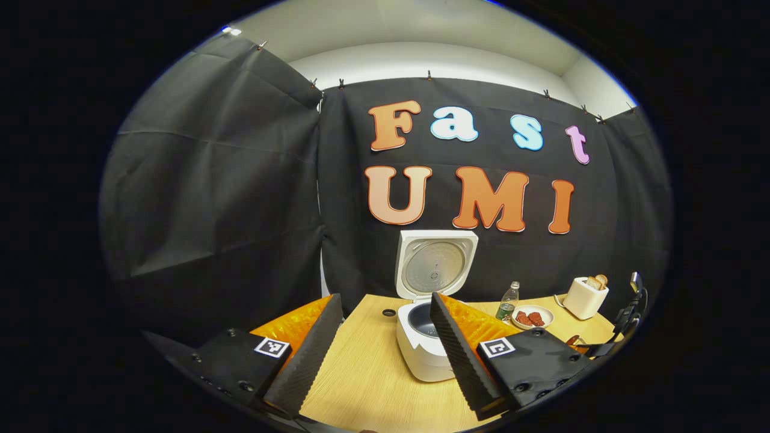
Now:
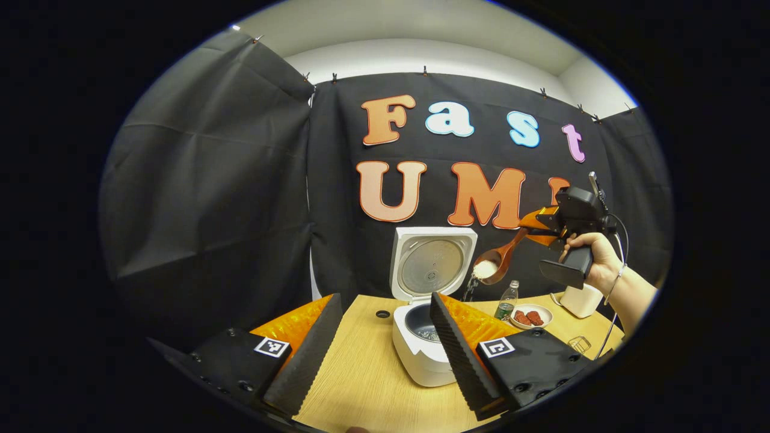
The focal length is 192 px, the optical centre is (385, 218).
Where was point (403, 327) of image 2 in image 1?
[406, 325]
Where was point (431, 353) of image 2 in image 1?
[432, 348]
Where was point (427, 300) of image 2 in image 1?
[428, 300]
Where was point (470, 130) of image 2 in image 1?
[474, 134]
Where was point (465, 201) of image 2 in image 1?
[469, 205]
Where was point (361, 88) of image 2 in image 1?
[368, 93]
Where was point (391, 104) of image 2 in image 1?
[397, 110]
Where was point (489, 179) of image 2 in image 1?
[493, 183]
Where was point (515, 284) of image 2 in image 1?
[515, 285]
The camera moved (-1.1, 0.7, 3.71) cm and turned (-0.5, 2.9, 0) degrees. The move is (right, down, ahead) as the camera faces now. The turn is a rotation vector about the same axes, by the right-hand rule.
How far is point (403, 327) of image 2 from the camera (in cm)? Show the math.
In image 1: (406, 325)
Lens distortion: too large to triangulate
Depth by eye ≈ 38.3 cm
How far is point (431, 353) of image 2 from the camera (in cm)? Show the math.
In image 1: (432, 348)
Lens distortion: too large to triangulate
Depth by eye ≈ 24.6 cm
